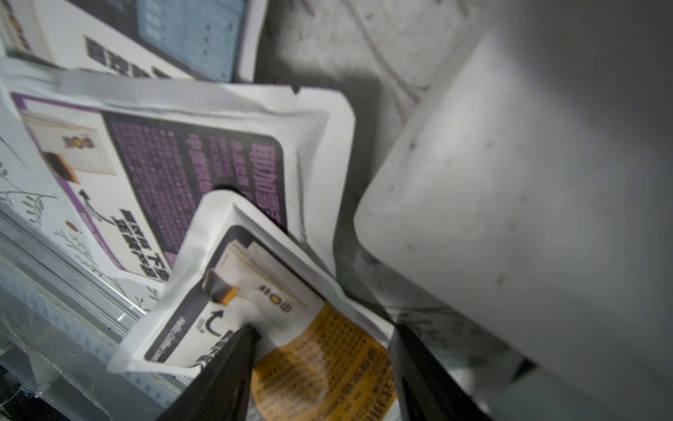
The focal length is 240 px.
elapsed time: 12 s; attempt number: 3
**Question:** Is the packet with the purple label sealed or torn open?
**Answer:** It looks sealed, with no tear visible.

**Question:** Which one is closer to the lens, the point at column 210, row 328 or the blue-grey pouch at column 189, row 33, in this image?
**Answer:** the blue-grey pouch at column 189, row 33

**Question:** Give the depth of the purple pouch at column 182, row 164 relative to the camera.
**Answer:** approx. 74 millimeters

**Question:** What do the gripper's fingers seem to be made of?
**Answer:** Black plastic or rubber

**Question:** What's the camera's distance to the amber pouch at column 346, row 364?
**Answer:** approx. 89 millimeters

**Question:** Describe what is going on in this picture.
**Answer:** Several flat white packets with printed coloured labels lie on a pale surface patterned with thin plant-like sprigs. Dark gripper fingers are at the bottom edge, around the packet with an orange-yellow panel. A large, blurry pale object fills much of the right side.

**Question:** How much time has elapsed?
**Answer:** 12 seconds

